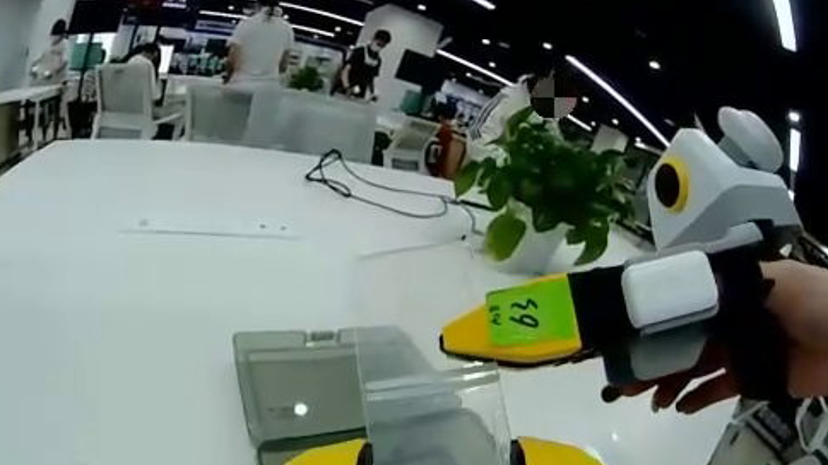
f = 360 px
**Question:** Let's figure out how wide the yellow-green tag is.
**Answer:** 20 mm

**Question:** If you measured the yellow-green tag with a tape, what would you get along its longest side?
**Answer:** 29 mm

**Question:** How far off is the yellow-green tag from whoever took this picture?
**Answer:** 116 mm

